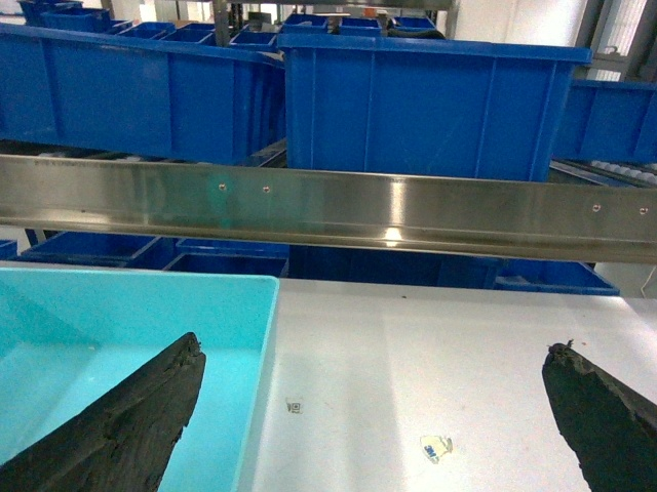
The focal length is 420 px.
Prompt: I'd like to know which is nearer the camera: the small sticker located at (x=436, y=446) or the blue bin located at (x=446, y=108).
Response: small sticker

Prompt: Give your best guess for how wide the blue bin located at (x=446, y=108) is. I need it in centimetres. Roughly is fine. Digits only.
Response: 15

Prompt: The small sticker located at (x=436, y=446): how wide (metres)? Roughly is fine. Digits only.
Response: 0.03

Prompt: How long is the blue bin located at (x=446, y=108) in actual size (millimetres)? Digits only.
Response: 320

